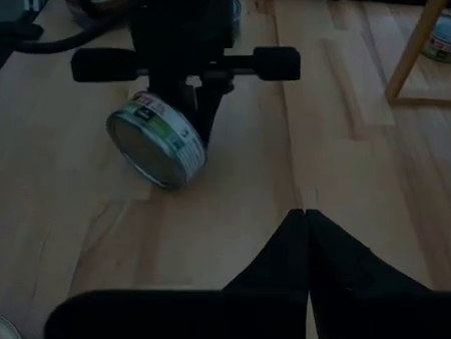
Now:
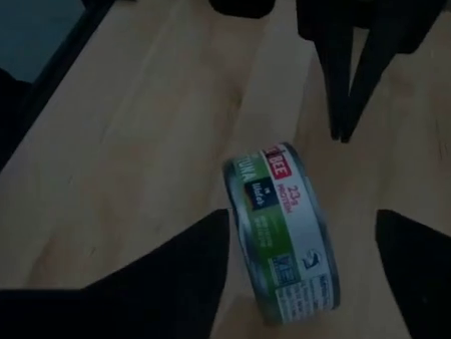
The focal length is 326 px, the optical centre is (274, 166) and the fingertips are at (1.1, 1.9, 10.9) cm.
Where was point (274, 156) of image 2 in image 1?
[138, 98]
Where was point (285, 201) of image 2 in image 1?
[158, 111]
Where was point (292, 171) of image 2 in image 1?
[153, 99]
